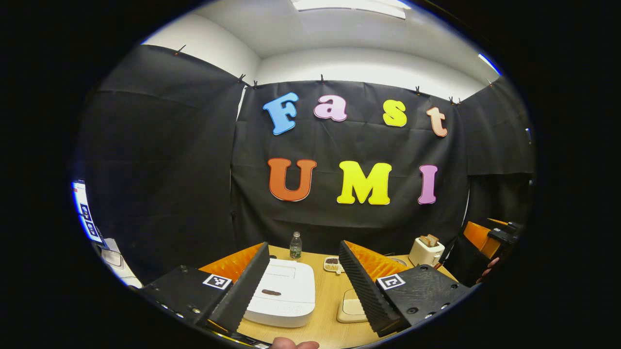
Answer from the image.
Question: Compute the depth of pixel (310,204) in camera coordinates. Don't use digits.
Answer: ninety-three centimetres

Question: Is pixel (202,193) in excess of 100 centimetres from the lens? (Y/N)
Answer: N

Question: What's the depth of pixel (240,218) in this frame? Don't use digits.
Answer: ninety-seven centimetres

Question: Depth estimate for pixel (252,99), please. Don't use digits.
Answer: one hundred centimetres

